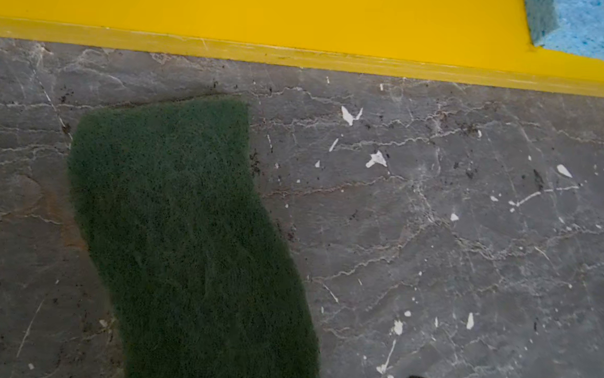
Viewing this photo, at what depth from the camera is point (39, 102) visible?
0.424 feet

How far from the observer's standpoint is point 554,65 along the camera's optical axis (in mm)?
223

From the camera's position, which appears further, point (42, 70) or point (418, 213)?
point (418, 213)

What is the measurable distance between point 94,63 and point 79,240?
0.241 ft

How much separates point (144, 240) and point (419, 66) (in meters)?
0.157

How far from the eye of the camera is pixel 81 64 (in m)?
0.140

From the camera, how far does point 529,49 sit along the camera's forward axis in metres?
0.220

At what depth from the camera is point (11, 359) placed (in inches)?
4.07

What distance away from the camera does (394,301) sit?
0.165 m

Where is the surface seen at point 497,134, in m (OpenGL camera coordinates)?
(0.100, 0.026, -0.214)

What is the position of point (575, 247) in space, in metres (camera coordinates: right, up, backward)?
(0.135, -0.029, -0.211)

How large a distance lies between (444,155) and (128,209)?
0.156 meters

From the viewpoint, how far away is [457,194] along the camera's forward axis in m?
0.194

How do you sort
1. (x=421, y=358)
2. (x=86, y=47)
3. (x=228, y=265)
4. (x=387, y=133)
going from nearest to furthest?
(x=228, y=265)
(x=86, y=47)
(x=421, y=358)
(x=387, y=133)

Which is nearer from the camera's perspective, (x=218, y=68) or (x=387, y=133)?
(x=218, y=68)

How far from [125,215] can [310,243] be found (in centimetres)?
8.0

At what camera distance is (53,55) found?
136 mm

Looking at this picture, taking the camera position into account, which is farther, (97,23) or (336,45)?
(336,45)

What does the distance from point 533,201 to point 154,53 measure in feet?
0.664

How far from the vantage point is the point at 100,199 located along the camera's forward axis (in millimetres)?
109

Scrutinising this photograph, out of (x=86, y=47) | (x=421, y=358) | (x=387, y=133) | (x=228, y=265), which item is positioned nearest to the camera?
(x=228, y=265)

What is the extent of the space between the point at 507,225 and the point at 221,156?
150 millimetres

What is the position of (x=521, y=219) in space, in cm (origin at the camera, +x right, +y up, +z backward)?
(10.7, -1.5, -20.4)
